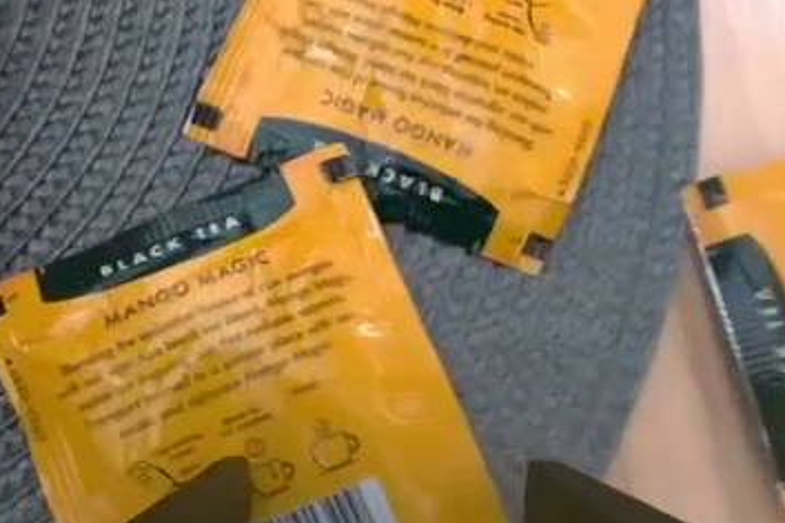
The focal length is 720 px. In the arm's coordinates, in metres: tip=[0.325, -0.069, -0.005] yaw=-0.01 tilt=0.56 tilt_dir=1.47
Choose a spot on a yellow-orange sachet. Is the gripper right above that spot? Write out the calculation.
Yellow-orange sachet: pixel (220, 428)
Going straight down, the gripper lands at: (395, 490)
Error right in the picture: about -0.027 m
Error up in the picture: about 0.009 m
Picture right, in the arm's axes = (cos(yaw), sin(yaw)) = (cos(-0.01), sin(-0.01)) = (1.000, -0.010)
Picture up, in the arm's axes = (-sin(yaw), cos(yaw)) = (0.010, 1.000)
Move = error right * picture right + error up * picture up = -0.027 * (1.000, -0.010) + 0.009 * (0.010, 1.000) = (-0.027, 0.009) m
Target = tip + move = (0.325, -0.069) + (-0.027, 0.009) = (0.298, -0.060) m
Distance to move = sqrt((-0.027)^2 + 0.009^2) = 0.028 m
Lined up (within 0.02 m)? 0.028 >= 0.02, so no
